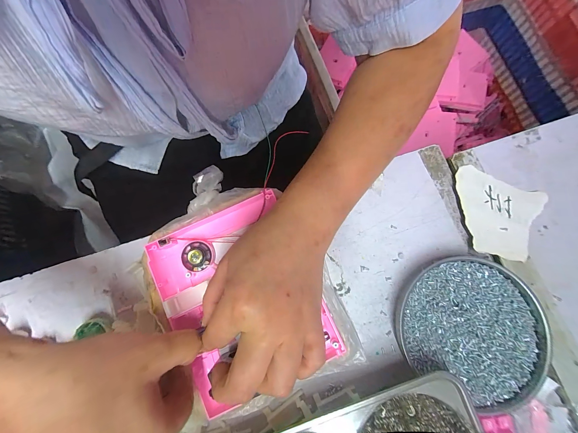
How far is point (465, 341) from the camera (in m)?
0.237
